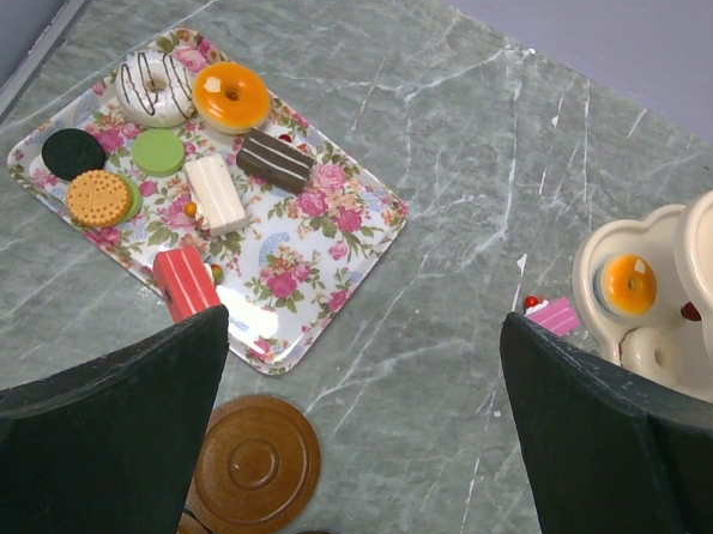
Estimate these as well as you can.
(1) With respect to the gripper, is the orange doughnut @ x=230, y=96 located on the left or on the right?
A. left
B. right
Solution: A. left
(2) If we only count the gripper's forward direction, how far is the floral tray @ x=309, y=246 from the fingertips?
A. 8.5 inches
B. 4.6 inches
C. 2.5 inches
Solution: A. 8.5 inches
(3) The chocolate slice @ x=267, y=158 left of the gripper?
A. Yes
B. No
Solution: A. Yes
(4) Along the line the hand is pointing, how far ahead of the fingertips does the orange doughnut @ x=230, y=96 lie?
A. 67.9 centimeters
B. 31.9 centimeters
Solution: B. 31.9 centimeters
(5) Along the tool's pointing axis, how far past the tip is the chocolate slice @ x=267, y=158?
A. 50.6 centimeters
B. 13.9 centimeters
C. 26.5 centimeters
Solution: C. 26.5 centimeters
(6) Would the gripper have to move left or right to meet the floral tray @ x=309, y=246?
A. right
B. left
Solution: B. left
